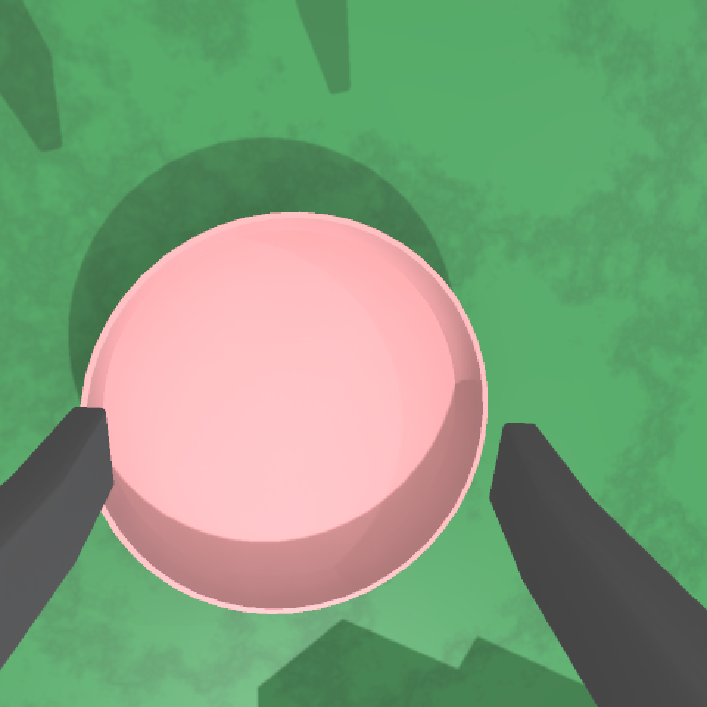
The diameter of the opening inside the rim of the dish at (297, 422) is 4.1 inches.
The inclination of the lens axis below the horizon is 72°.
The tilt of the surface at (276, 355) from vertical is 90°.
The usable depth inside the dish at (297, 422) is 0.5 inches.
